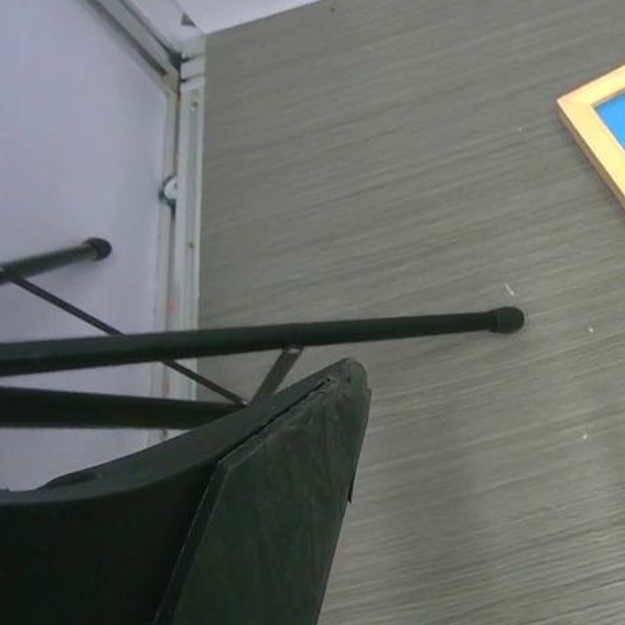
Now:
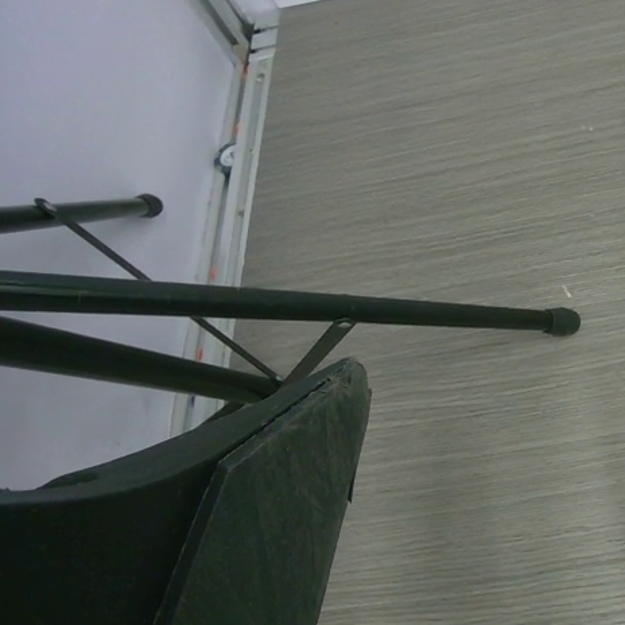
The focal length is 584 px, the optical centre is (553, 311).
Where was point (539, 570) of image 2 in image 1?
[507, 551]
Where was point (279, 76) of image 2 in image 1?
[213, 104]
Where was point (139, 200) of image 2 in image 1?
[86, 245]
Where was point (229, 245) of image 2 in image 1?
[183, 278]
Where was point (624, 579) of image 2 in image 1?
[584, 550]
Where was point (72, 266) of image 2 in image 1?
[29, 321]
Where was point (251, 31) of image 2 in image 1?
[179, 60]
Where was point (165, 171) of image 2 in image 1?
[110, 212]
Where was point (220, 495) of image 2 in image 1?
on the gripper
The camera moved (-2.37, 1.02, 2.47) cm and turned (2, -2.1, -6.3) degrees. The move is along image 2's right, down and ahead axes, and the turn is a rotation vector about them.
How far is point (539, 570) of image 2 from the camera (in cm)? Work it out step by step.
In image 1: (507, 551)
Lens distortion: small
Without the rotation = (507, 551) rotated by (-2, 2.1, 6.3) degrees = (500, 569)
Shift in x = 500 - 539 = -39 px
Pixels from centre = 500 - 553 = -53 px
Depth = (focal length * move right - pixels from centre * move ahead) / shift = (584 * (-2.37) - (-53) * 2.47) / (-39) = (-1384.08 - (-130.91)) / (-39) = -1253.17 / (-39) = 32.1 cm
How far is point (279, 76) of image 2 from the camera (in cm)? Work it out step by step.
In image 1: (213, 104)
Lens distortion: small
Without the rotation = (213, 104) rotated by (-2, 2.1, 6.3) degrees = (268, 97)
Shift in y = 97 - 76 = 21 px
Pixels from centre = 97 - 311 = -214 px
Depth = (focal length * move down - pixels from centre * move ahead) / shift = (584 * 1.02 - (-214) * 2.47) / 21 = (595.68 - (-528.58)) / 21 = 1124.26 / 21 = 53.5 cm
